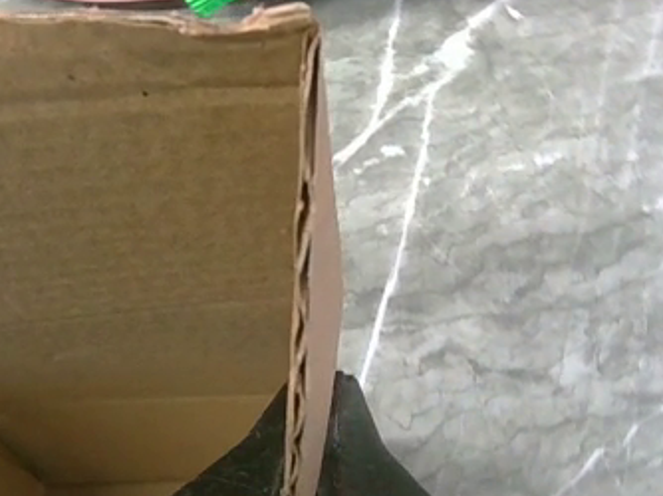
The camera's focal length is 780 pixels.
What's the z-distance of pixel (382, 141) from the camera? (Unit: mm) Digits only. 307
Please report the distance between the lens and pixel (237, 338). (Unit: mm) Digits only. 164
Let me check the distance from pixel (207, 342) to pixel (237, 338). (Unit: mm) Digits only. 7
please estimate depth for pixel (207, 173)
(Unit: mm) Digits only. 116
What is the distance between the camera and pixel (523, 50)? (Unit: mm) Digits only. 323
